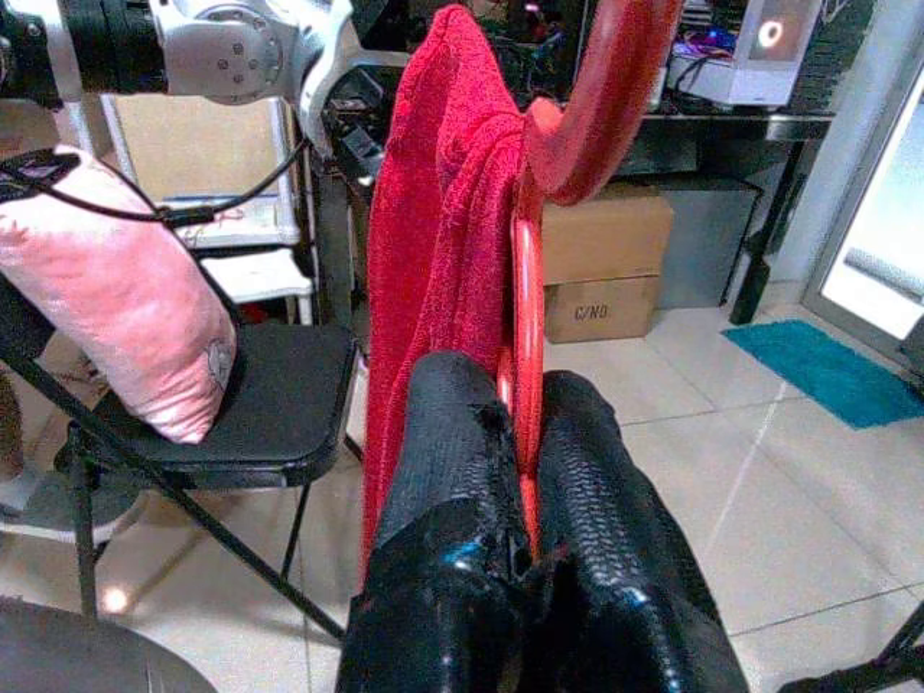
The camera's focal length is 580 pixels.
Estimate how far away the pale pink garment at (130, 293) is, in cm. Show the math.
Real span ~ 19.5 cm
Opposite edges: (77, 343), (181, 247)
Span in the image = sqrt((181 - 77)**2 + (343 - 247)**2) = 142 px
Depth = focal length * real span / span in the image = 580 * 19.5 / 142 = 79.6 cm
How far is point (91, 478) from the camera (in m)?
0.808
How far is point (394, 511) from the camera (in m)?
0.064
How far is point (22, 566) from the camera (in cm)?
106.5
